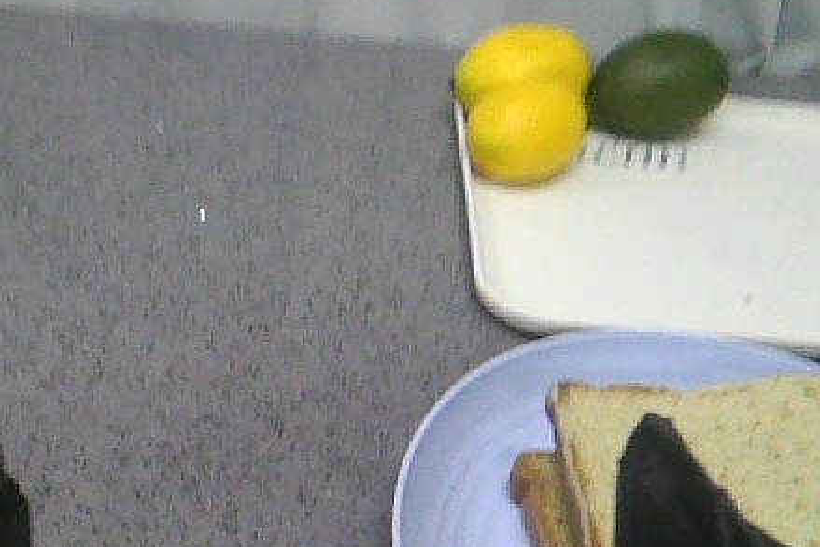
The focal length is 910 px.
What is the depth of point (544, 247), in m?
0.47
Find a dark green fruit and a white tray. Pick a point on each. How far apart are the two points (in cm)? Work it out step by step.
Dark green fruit: at (665, 79), depth ≈ 54.0 cm
White tray: at (785, 228), depth ≈ 50.0 cm
Offset in the image plane ≈ 10.5 cm
Depth offset = 54.0 − 50.0 = 4.0 cm
Distance = √(offset in the image plane² + depth offset²) = √(10.5² + 4.0²) = 11.2 cm
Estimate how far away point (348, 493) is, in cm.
33.5
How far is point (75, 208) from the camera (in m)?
0.47
